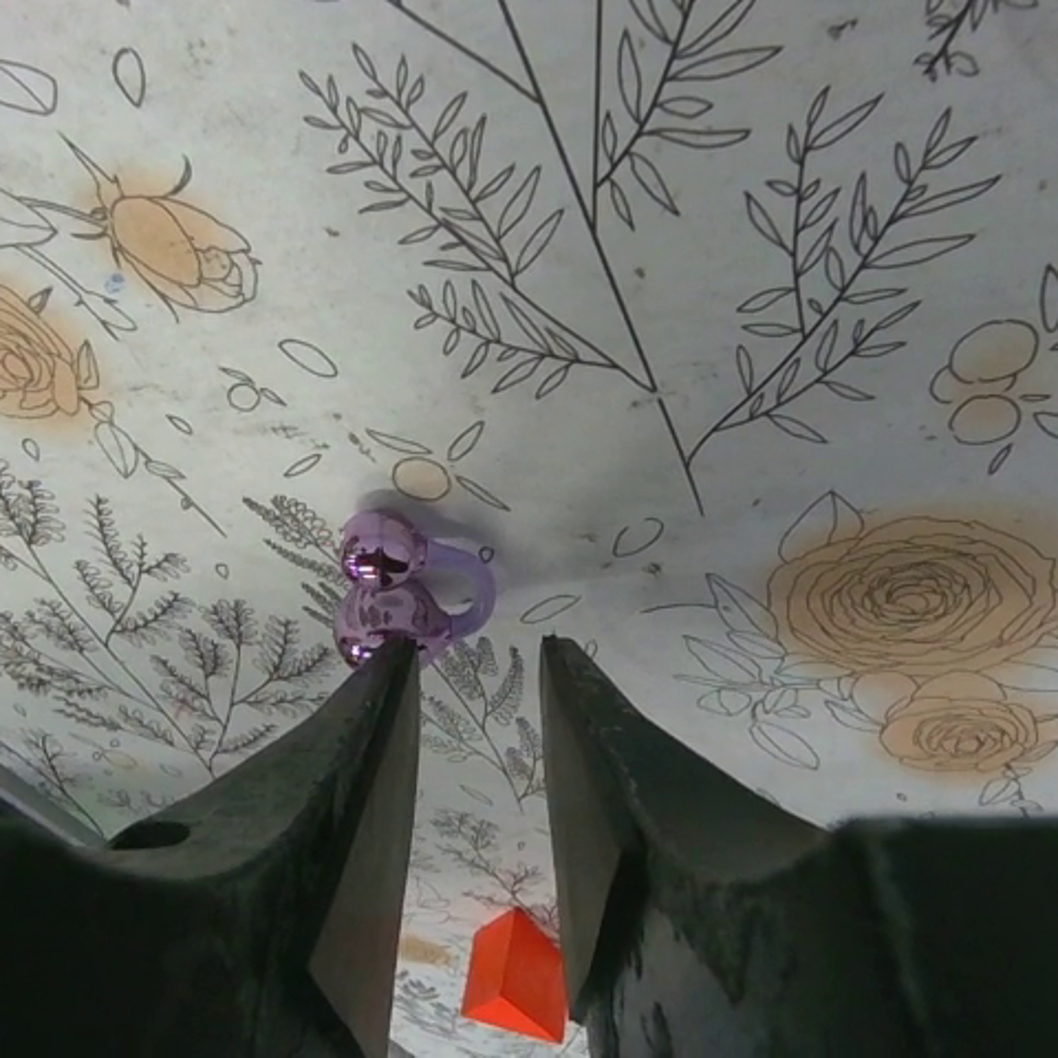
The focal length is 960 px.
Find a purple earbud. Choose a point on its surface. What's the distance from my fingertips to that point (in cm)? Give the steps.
Where the fingertips would meet: at (477, 657), depth: about 14.9 cm
Purple earbud: at (386, 552), depth: about 14.7 cm
Ahead = object depth - fingertip depth = 14.7 - 14.9 = -0.2 cm
Right of the fingertips: about -1.4 cm
Down from the fingertips: about -1.6 cm
Straight-line distance = sqrt(ahead^2 + right^2 + down^2) = sqrt((-0.2)^2 + (-1.4)^2 + (-1.6)^2) = 2.1 cm
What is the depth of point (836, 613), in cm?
15.0
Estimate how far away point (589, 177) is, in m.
0.102
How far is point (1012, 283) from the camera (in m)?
0.102
